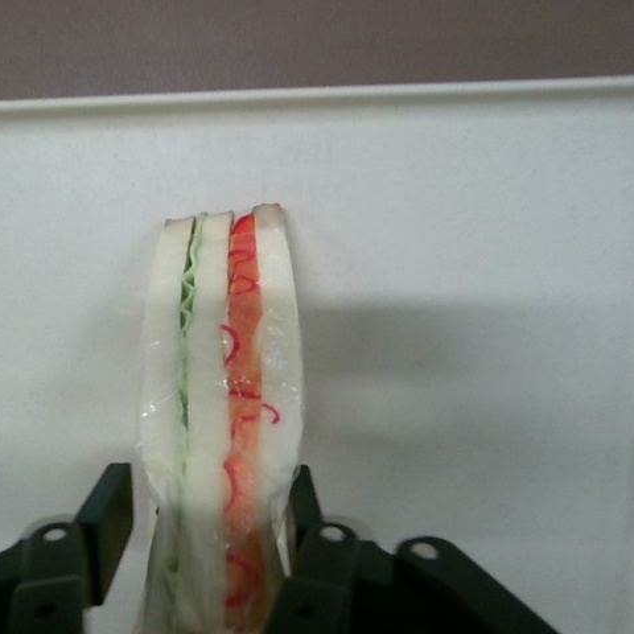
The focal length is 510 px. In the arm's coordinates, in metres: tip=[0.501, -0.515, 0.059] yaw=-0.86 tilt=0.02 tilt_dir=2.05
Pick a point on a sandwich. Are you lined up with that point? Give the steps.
Sandwich: pixel (219, 383)
Where the gripper would land: (211, 487)
Error right in the picture: about 0.004 m
Error up in the picture: about 0.036 m
Picture right, in the arm's axes = (cos(yaw), sin(yaw)) = (cos(-0.86), sin(-0.86)) = (0.652, -0.758)
Picture up, in the arm's axes = (-sin(yaw), cos(yaw)) = (0.758, 0.652)
Move = error right * picture right + error up * picture up = 0.004 * (0.652, -0.758) + 0.036 * (0.758, 0.652) = (0.030, 0.020) m
Goal = tip + move = (0.501, -0.515) + (0.030, 0.020) = (0.531, -0.495) m
Length of the move = sqrt(0.030^2 + 0.020^2) = 0.036 m
Lined up (within 0.02 m)? 0.036 >= 0.02, so no
